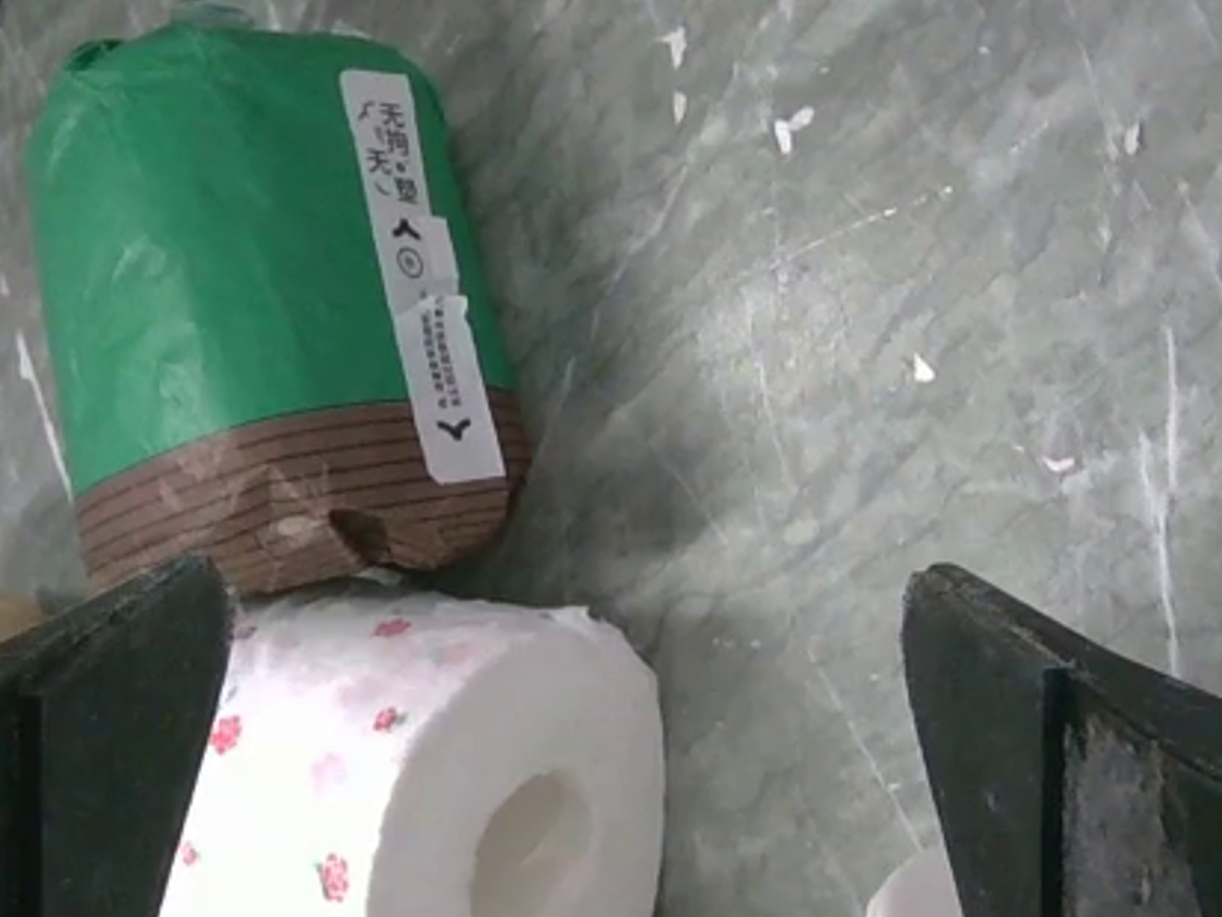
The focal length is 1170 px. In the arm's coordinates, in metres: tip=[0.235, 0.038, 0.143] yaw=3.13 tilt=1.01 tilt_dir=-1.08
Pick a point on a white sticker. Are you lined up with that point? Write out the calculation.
White sticker: at (457, 433)
Where the gripper would land if it went straight down: (968, 496)
Error right in the image ~ -0.102 m
Error up in the image ~ 0.013 m
Image right, in the arm's axes = (cos(yaw), sin(yaw)) = (cos(3.13), sin(3.13)) = (-1.000, 0.012)
Image up, in the arm's axes = (-sin(yaw), cos(yaw)) = (-0.012, -1.000)
Move = error right * image right + error up * image up = -0.102 * (-1.000, 0.012) + 0.013 * (-0.012, -1.000) = (0.102, -0.014) m
Target = tip + move = (0.235, 0.038) + (0.102, -0.014) = (0.337, 0.024) m
Length of the move = sqrt(0.102**2 + (-0.014)**2) = 0.103 m
Lined up (within 0.02 m)? 0.103 >= 0.02, so no
